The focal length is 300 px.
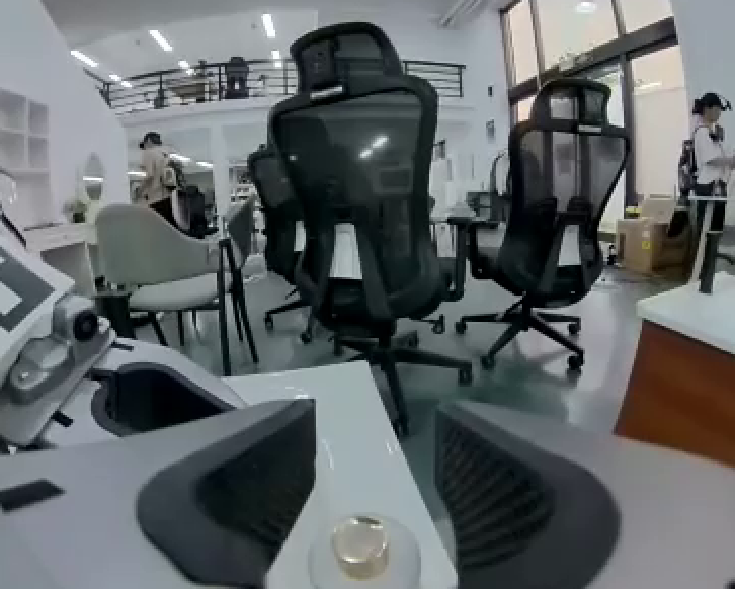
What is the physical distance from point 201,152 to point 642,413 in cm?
657.6

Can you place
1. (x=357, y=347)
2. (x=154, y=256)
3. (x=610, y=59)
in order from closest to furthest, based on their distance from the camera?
1. (x=154, y=256)
2. (x=357, y=347)
3. (x=610, y=59)

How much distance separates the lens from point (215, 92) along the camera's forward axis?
4.759 metres

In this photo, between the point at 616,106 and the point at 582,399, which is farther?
the point at 616,106

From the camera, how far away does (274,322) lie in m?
1.829

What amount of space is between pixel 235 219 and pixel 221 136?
15.475ft

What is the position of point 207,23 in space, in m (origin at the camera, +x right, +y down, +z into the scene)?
(-3.066, -4.970, 4.089)

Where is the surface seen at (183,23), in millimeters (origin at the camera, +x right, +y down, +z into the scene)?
(-3544, -4972, 3974)

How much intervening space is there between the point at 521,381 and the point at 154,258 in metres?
1.390

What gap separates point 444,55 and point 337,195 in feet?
20.244

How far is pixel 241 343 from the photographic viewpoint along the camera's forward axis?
158.8 centimetres

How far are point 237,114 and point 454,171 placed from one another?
4.302 metres

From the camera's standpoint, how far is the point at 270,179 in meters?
1.417

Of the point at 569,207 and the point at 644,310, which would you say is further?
the point at 569,207

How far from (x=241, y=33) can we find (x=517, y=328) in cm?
664.4

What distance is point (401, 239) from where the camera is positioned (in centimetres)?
80.7

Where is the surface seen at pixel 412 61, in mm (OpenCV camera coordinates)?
(834, -4344, 4780)

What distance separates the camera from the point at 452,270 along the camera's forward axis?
1.019 metres

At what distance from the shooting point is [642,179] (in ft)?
8.731

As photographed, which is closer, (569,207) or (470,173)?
(569,207)

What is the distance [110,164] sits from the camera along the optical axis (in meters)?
2.987

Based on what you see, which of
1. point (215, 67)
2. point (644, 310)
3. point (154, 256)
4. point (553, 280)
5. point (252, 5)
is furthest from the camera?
point (215, 67)

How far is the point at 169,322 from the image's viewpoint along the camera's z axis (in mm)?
1903
